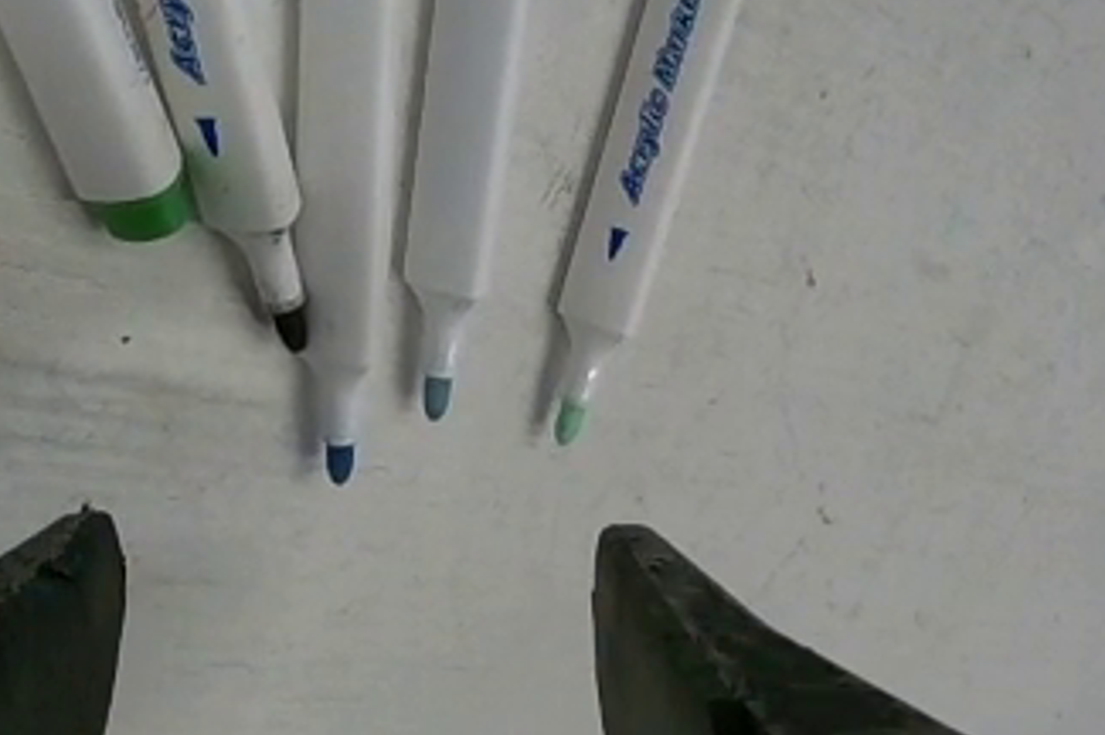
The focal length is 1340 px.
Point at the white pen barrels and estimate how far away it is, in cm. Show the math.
Pixel: (688, 49)
Opposite edges: (630, 48), (718, 74)
Apparent span = √((718 - 630)² + (74 - 48)²) = 92 px
Physical span ≈ 1.3 cm
Distance = focal length · physical span / apparent span = 1340 · 1.3 / 92 = 18.9 cm
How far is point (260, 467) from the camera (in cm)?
18.9
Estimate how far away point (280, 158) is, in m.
0.161
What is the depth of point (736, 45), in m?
0.209
